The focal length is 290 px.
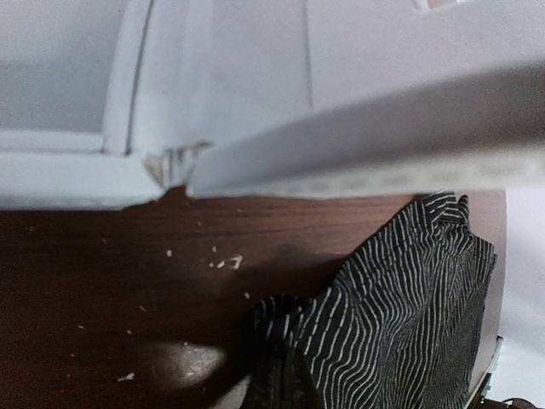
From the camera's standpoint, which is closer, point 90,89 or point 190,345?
point 90,89

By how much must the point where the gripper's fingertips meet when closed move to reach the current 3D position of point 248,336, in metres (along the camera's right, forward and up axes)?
(-0.012, 0.001, 0.009)

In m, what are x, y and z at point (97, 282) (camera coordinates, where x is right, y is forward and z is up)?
(-0.050, 0.066, -0.019)

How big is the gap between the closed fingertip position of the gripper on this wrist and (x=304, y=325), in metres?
0.016

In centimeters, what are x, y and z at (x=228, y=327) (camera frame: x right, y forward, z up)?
(-1.8, 9.1, -3.9)

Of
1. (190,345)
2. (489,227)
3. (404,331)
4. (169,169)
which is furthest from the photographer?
(489,227)

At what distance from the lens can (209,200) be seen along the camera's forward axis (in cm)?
8.8

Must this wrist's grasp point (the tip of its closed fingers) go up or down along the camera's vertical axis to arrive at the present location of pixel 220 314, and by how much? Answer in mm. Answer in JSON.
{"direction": "up", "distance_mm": 19}

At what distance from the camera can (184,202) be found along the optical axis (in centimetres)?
8.3

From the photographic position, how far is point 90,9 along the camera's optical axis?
0.058m

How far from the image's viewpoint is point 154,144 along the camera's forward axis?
0.031 metres

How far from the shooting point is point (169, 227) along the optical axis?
0.080 meters

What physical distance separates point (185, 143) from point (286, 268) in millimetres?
81

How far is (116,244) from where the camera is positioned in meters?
0.070

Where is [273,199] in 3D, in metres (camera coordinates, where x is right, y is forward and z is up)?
(-0.002, 0.103, 0.005)

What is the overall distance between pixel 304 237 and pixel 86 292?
3.14 inches

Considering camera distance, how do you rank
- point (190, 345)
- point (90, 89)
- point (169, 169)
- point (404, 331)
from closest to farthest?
point (169, 169) → point (90, 89) → point (190, 345) → point (404, 331)

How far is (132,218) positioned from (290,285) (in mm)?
63

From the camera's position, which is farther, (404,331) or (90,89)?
(404,331)

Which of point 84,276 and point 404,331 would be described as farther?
point 404,331

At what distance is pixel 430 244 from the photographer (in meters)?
0.164

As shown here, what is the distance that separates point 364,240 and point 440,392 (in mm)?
206

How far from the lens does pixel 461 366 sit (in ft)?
0.796

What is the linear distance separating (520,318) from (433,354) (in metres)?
0.544

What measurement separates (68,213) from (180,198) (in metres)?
0.034

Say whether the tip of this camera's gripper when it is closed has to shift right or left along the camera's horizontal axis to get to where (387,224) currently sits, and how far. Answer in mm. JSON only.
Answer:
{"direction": "right", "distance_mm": 57}

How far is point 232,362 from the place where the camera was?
91 millimetres
